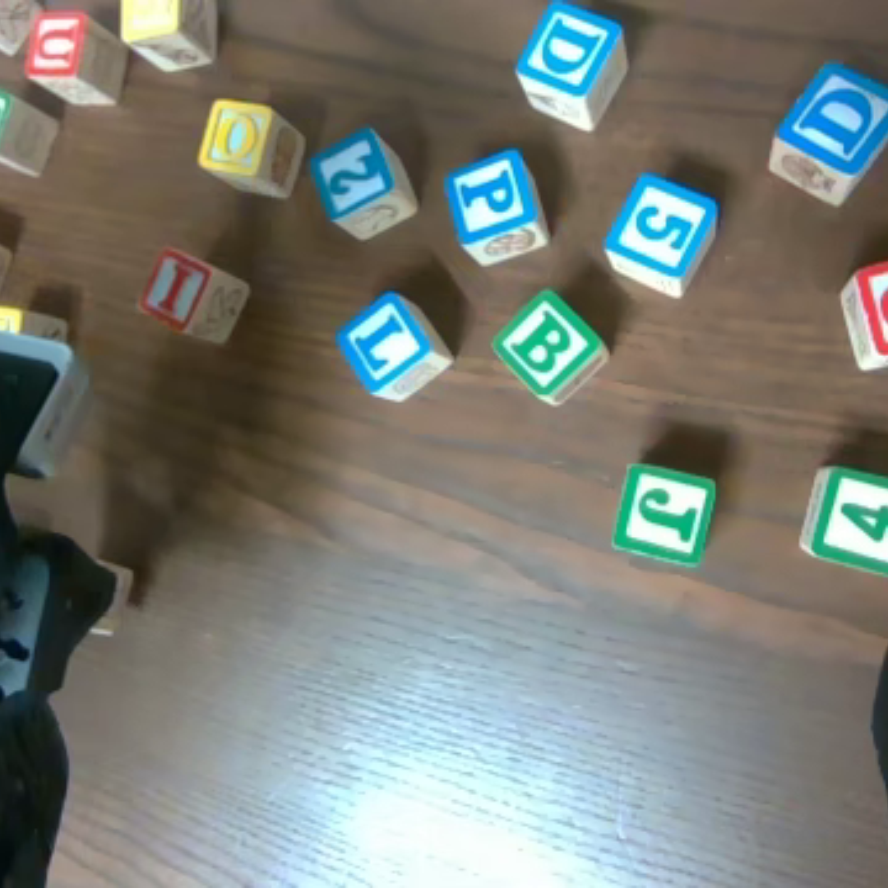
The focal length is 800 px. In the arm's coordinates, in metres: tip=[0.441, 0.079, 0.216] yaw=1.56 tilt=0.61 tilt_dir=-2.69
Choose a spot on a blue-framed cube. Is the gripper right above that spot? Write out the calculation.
Blue-framed cube: pixel (847, 114)
Going straight down, the gripper lands at: (614, 593)
Gap right in the image ≈ 0.082 m
Gap up in the image ≈ 0.161 m
Image right, in the arm's axes = (cos(yaw), sin(yaw)) = (cos(1.56), sin(1.56)) = (0.011, 1.000)
Image up, in the arm's axes = (-sin(yaw), cos(yaw)) = (-1.000, 0.011)
Move = gap right · image right + gap up · image up = 0.082 · (0.011, 1.000) + 0.161 · (-1.000, 0.011) = (-0.160, 0.084) m
Goal = tip + move = (0.441, 0.079) + (-0.160, 0.084) = (0.281, 0.163) m
Length of the move = √((-0.160)² + 0.084²) = 0.181 m
Lined up (within 0.02 m)? 0.181 ≥ 0.02, so no
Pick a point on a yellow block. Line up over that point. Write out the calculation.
Yellow block: pixel (238, 119)
Going straight down, the gripper lands at: (614, 593)
Gap right in the image ≈ -0.148 m
Gap up in the image ≈ 0.193 m
Image right, in the arm's axes = (cos(yaw), sin(yaw)) = (cos(1.56), sin(1.56)) = (0.011, 1.000)
Image up, in the arm's axes = (-sin(yaw), cos(yaw)) = (-1.000, 0.011)
Move = gap right · image right + gap up · image up = -0.148 · (0.011, 1.000) + 0.193 · (-1.000, 0.011) = (-0.195, -0.146) m
Goal = tip + move = (0.441, 0.079) + (-0.195, -0.146) = (0.246, -0.067) m
Length of the move = √((-0.195)² + (-0.146)²) = 0.244 m
Lined up to begin with (within 0.02 m)? 0.244 ≥ 0.02, so no
